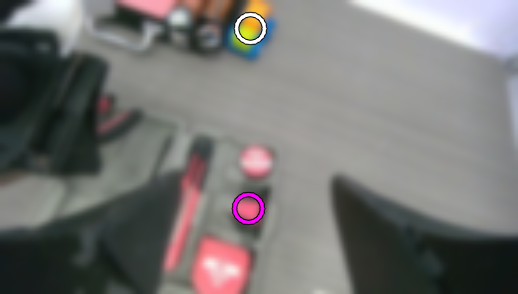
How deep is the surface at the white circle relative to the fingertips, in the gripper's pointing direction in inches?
Projected onto the approach axis, the distance from the fingertips to the surface at the white circle comes to 13.4 inches.
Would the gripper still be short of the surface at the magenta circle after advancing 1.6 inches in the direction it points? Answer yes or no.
Yes
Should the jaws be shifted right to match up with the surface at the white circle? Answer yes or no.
No
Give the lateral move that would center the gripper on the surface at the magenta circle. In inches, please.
The side-to-side move that centers the gripper on the surface at the magenta circle is 0.5 inches left.
